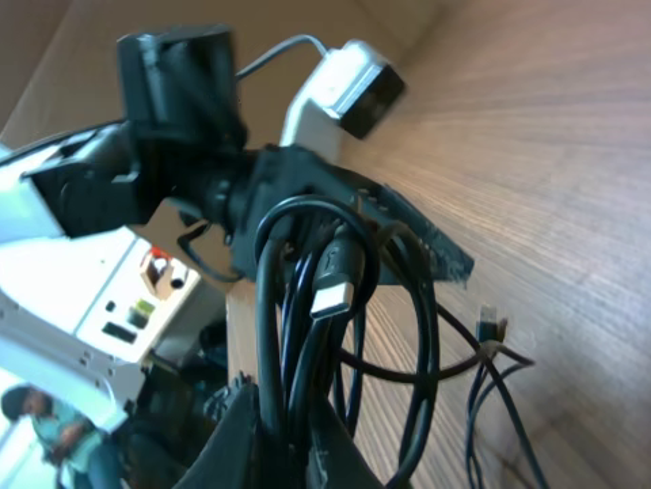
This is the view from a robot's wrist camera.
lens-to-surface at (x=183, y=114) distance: 25.9 cm.
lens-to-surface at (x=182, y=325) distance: 241.8 cm.
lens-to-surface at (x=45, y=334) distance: 41.2 cm.
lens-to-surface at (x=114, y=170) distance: 27.0 cm.
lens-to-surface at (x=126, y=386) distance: 44.4 cm.
